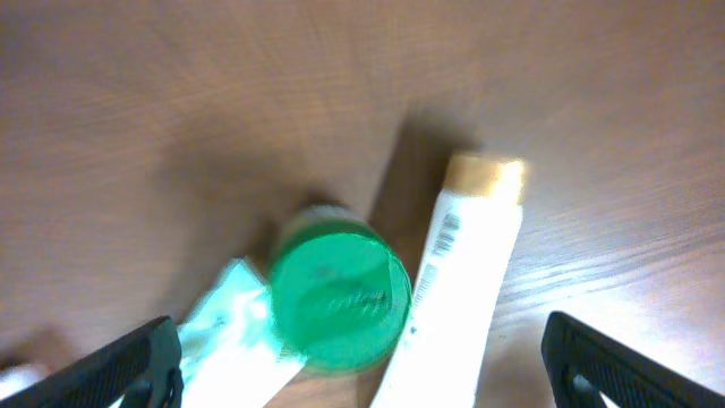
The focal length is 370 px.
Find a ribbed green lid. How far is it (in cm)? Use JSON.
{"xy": [338, 279], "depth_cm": 16.1}
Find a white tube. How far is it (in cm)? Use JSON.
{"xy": [432, 374], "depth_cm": 22.3}
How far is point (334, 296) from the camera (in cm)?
16.2
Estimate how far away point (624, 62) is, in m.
0.266
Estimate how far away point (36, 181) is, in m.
0.213
